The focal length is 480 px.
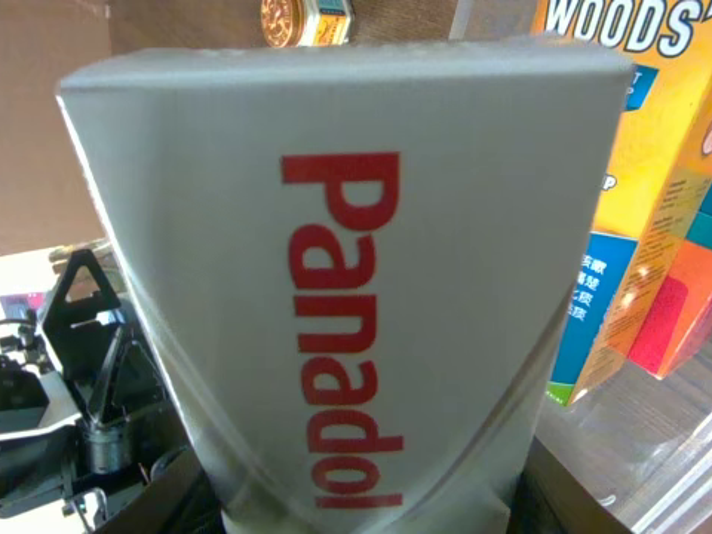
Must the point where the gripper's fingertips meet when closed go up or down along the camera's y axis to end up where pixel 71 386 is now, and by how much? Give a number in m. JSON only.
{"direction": "down", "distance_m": 0.061}

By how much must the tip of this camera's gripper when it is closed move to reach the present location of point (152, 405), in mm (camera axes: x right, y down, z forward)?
(-165, 80, 295)

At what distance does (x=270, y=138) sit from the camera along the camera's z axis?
0.150ft

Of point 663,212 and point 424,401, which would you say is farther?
point 663,212

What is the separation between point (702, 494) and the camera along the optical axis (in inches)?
9.07

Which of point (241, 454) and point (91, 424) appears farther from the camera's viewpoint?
point (91, 424)

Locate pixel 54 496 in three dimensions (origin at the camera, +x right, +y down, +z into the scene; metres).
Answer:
(-0.263, 0.200, 0.408)

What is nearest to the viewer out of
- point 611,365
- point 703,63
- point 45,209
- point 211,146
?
point 211,146

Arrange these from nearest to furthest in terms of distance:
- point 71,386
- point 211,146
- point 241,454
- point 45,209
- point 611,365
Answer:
point 211,146 → point 241,454 → point 611,365 → point 71,386 → point 45,209

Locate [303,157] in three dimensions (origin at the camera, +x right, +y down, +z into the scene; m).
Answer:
(-0.005, -0.011, 0.046)

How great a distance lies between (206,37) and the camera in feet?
1.690

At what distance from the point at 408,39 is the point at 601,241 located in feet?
0.676

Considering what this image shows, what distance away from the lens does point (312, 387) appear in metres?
0.061

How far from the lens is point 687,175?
0.477 ft

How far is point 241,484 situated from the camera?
0.072 m

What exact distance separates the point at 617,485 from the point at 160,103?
301 mm

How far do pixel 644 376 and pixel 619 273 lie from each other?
11.5 centimetres

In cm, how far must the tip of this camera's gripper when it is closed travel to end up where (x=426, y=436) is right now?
3.4

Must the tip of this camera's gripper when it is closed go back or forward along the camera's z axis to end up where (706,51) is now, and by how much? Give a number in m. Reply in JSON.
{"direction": "forward", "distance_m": 0.027}

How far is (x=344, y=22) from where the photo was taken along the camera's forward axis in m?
0.330

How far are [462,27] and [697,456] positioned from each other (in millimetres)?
219

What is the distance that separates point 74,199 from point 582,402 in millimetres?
945

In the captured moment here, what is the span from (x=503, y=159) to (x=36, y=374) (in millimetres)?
445

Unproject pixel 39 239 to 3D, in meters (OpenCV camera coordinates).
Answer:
(-0.612, -0.053, 0.905)

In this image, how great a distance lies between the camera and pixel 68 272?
1.294 ft

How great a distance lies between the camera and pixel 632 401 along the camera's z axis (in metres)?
0.245

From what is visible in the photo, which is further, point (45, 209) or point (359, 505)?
point (45, 209)
